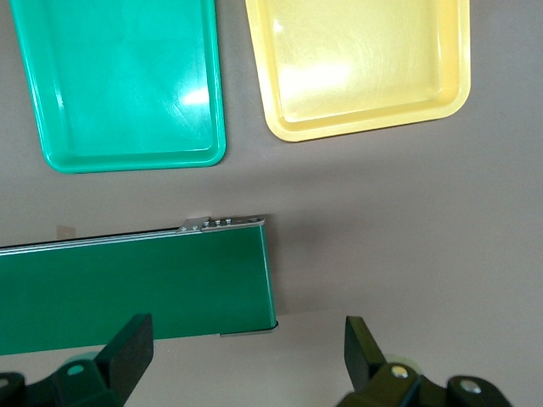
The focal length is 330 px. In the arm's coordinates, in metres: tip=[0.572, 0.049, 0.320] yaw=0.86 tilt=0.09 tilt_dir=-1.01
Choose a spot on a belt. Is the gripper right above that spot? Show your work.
Belt: at (137, 289)
Spot straight below the gripper: (269, 201)
Gap right in the image: about -0.180 m
Gap up in the image: about -0.108 m
Image right, in the arm's axes = (cos(yaw), sin(yaw)) = (cos(0.86), sin(0.86)) = (0.652, 0.758)
Image up, in the arm's axes = (-sin(yaw), cos(yaw)) = (-0.758, 0.652)
Move = gap right * image right + gap up * image up = -0.180 * (0.652, 0.758) + (-0.108) * (-0.758, 0.652) = (-0.035, -0.207) m
Target = tip + move = (0.572, 0.049) + (-0.035, -0.207) = (0.537, -0.158) m
Distance to move = sqrt((-0.035)^2 + (-0.207)^2) = 0.210 m
Lined up (within 0.02 m)? 0.210 >= 0.02, so no
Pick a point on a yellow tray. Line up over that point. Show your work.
Yellow tray: at (365, 59)
Spot straight below the gripper: (269, 201)
Gap right in the image: about 0.130 m
Gap up in the image: about 0.192 m
Image right, in the arm's axes = (cos(yaw), sin(yaw)) = (cos(0.86), sin(0.86)) = (0.652, 0.758)
Image up, in the arm's axes = (-sin(yaw), cos(yaw)) = (-0.758, 0.652)
Move = gap right * image right + gap up * image up = 0.130 * (0.652, 0.758) + 0.192 * (-0.758, 0.652) = (-0.061, 0.224) m
Target = tip + move = (0.572, 0.049) + (-0.061, 0.224) = (0.511, 0.273) m
Distance to move = sqrt((-0.061)^2 + 0.224^2) = 0.232 m
Lined up before moving (within 0.02 m)? 0.232 >= 0.02, so no
